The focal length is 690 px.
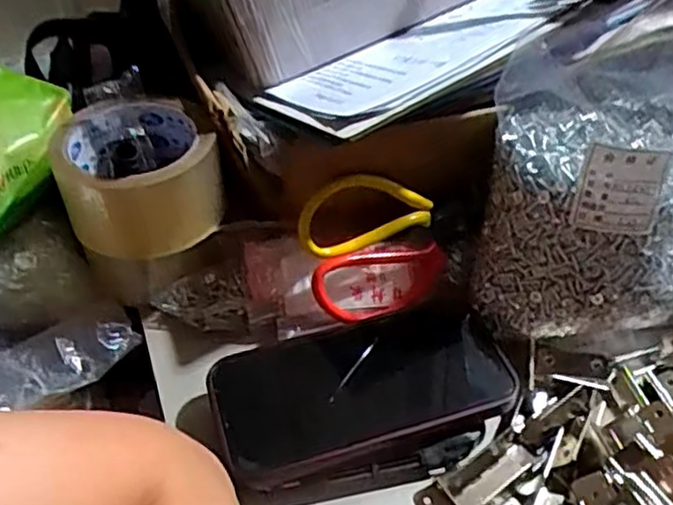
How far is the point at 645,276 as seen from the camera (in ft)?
1.273

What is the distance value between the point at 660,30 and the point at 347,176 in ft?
0.689

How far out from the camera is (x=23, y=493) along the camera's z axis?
0.244 meters

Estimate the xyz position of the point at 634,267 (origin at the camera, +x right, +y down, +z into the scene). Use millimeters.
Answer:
(166, 9, 383)

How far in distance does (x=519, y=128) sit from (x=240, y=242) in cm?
18.4

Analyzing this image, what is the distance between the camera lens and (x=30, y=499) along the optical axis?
245 millimetres

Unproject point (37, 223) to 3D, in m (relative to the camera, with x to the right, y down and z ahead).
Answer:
(-0.194, -0.019, 0.446)

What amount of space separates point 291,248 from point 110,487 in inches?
8.20

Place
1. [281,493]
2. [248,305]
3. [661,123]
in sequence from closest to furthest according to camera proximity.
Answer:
[281,493] → [661,123] → [248,305]

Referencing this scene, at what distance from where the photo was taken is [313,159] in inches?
15.91

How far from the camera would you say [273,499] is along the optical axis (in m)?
0.349

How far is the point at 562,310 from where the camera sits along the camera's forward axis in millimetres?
401

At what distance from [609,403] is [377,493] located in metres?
0.142

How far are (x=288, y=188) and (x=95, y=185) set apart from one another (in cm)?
11.4

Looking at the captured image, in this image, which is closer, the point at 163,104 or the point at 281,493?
the point at 281,493

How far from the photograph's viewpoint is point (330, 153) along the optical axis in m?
0.398

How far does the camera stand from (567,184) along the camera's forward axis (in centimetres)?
36.7

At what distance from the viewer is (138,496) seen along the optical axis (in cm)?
27.0

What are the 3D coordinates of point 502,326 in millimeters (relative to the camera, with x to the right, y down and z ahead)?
(100, 44, 414)

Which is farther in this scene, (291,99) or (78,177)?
(291,99)

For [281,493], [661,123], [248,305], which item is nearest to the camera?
[281,493]

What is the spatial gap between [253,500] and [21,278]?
0.207m

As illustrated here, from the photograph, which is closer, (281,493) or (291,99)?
(281,493)
